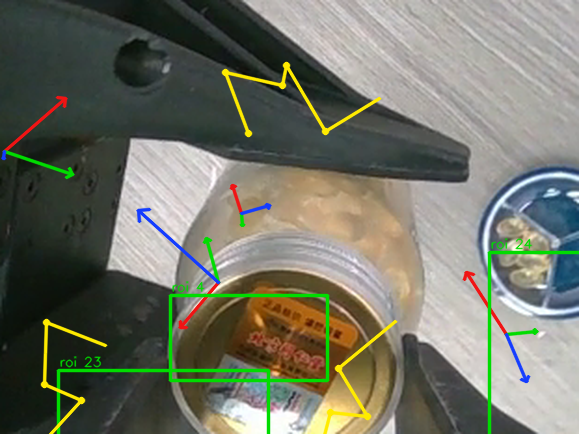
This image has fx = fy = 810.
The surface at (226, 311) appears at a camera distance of 0.131 m.
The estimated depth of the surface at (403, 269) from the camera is 0.146 m.
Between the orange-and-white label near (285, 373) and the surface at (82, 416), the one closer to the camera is the surface at (82, 416).
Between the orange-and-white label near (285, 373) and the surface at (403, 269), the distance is 0.030 m.
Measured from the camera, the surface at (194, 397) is 0.135 m away.
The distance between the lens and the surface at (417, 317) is 0.151 m.
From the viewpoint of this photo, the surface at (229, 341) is 0.132 m away.
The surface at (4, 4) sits 0.109 m from the camera.
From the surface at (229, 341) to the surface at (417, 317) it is 0.039 m.
